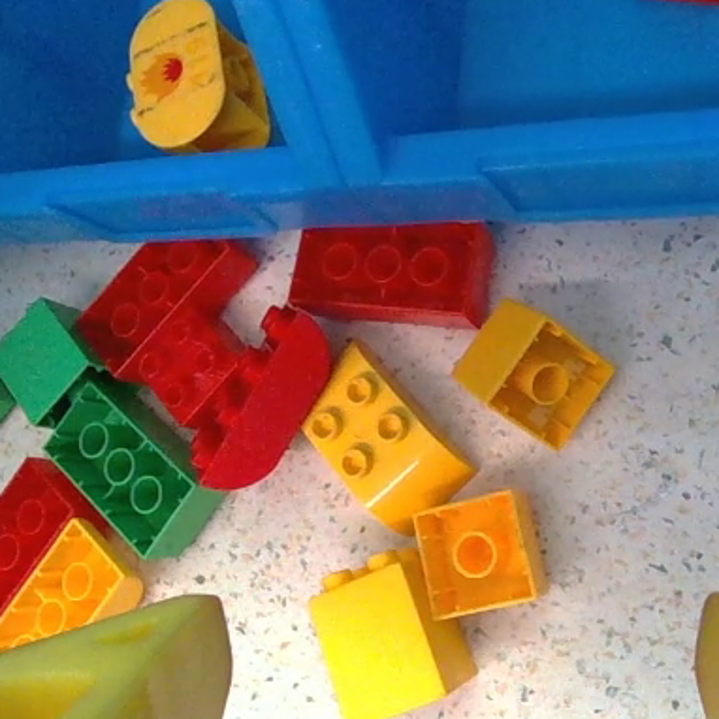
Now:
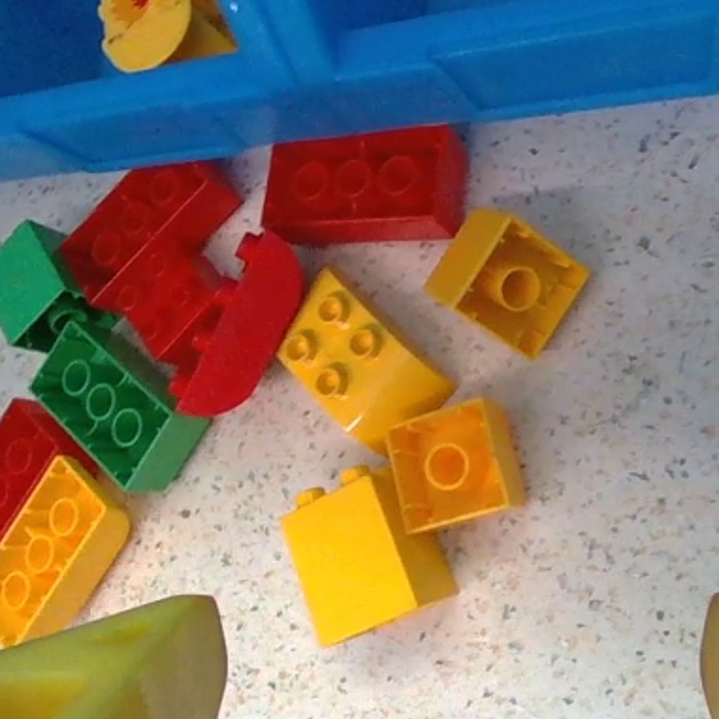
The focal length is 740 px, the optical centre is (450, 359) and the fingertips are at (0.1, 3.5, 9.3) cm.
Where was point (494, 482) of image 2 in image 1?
[521, 572]
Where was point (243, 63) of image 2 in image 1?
[290, 160]
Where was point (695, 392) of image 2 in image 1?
[713, 489]
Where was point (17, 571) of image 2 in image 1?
[27, 634]
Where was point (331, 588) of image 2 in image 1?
[358, 673]
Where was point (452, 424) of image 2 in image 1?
[480, 513]
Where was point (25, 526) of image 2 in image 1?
[36, 588]
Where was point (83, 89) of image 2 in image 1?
[116, 168]
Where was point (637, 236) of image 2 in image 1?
[659, 333]
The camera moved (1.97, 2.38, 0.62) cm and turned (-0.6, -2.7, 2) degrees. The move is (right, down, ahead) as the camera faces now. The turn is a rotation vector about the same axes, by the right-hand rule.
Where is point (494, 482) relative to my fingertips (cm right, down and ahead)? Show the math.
Same point in image 1: (521, 572)
Lens distortion: small
Corrected for the turn = (521, 572) rotated by (0.6, 2.7, -2) degrees = (563, 562)
Parallax in y = 562 - 482 = 80 px
Pixels from centre = 562 - 359 = 203 px
Depth = (focal length * move down - pixels from centre * move ahead) / parallax = (740 * 2.38 - 203 * 0.62) / 80 = (1761.2 - 125.86) / 80 = 1635.34 / 80 = 20.4 cm
Right of the camera = (x - centre x) * depth / focal length = (494 - 450) * 20.4 / 740 = 1.2 cm
Down from the camera = (y - centre y) * depth / focal length = (482 - 359) * 20.4 / 740 = 3.4 cm
From the fingertips = (right, down, depth) - fingertips = (1.2, 3.4, 20.4) - (0.1, 3.5, 9.3) = (1.1, -0.1, 11.1) cm
Between the fingers? no
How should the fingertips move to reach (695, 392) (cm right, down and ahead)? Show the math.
Same point in image 1: (713, 489)
Lens distortion: small
Corrected for the turn = (713, 489) rotated by (0.6, 2.7, -2) degrees = (757, 473)
Parallax in y = 473 - 392 = 81 px
Pixels from centre = 473 - 359 = 114 px
Depth = (focal length * move down - pixels from centre * move ahead) / parallax = (740 * 2.38 - 114 * 0.62) / 81 = (1761.2 - 70.68) / 81 = 1690.52 / 81 = 20.9 cm
Right of the camera = (x - centre x) * depth / focal length = (695 - 450) * 20.9 / 740 = 6.9 cm
Down from the camera = (y - centre y) * depth / focal length = (392 - 359) * 20.9 / 740 = 0.9 cm
From the fingertips = (right, down, depth) - fingertips = (6.9, 0.9, 20.9) - (0.1, 3.5, 9.3) = (6.8, -2.6, 11.6) cm
Between the fingers? no
